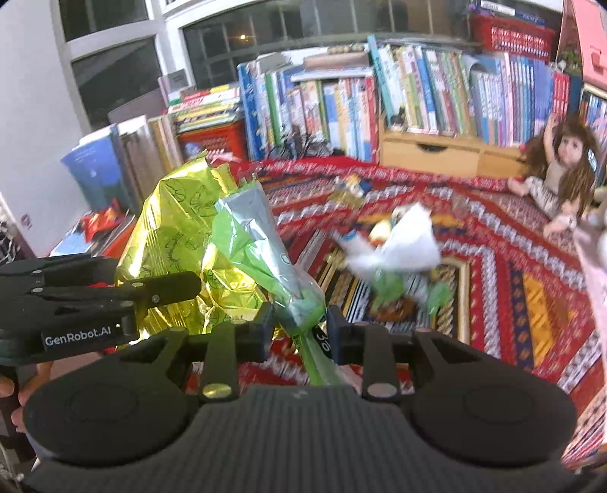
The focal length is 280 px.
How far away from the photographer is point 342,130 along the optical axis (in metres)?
0.692

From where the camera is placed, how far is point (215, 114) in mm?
695

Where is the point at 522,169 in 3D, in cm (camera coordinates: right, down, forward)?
(53.4, -17.7, 50.8)

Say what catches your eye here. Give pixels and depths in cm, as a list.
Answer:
- wooden drawer box (429, 156): 58.6 cm

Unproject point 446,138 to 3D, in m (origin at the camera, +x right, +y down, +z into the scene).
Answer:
(0.345, -0.246, 0.573)

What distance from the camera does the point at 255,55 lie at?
2.802ft

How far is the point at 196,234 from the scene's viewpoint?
0.180m

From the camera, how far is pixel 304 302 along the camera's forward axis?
0.451ft

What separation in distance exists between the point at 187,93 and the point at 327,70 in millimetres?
548

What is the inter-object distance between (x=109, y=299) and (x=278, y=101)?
68.2 centimetres

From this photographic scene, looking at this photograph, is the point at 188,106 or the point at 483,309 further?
the point at 188,106

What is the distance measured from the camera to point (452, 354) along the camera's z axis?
0.070 meters

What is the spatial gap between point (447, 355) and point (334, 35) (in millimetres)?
959

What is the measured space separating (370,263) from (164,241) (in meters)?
0.253

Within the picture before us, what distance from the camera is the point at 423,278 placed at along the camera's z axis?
0.337 metres

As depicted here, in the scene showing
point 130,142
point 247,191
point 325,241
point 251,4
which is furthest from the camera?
point 251,4

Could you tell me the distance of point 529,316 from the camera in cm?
29.3

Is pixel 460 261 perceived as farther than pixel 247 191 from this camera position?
Yes
